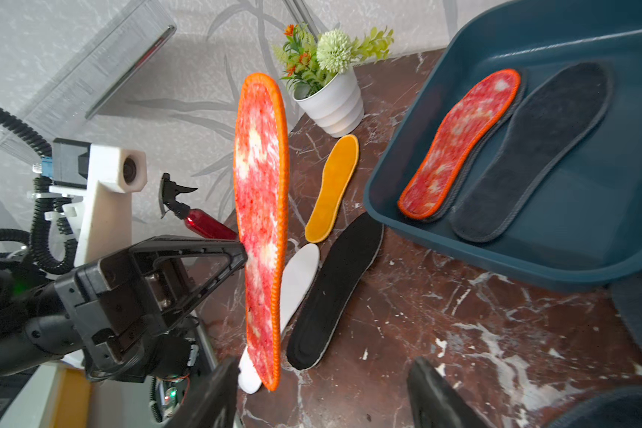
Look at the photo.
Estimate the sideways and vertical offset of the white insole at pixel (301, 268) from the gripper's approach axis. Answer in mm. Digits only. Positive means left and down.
37, 163
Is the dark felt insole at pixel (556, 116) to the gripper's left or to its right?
right
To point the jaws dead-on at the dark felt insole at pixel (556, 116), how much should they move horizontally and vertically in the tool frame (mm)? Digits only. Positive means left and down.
-272, -62
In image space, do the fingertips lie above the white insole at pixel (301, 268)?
no
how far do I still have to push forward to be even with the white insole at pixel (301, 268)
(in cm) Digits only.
28.5
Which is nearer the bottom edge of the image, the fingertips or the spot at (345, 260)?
the fingertips
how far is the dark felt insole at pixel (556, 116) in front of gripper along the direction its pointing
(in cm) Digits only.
25.4
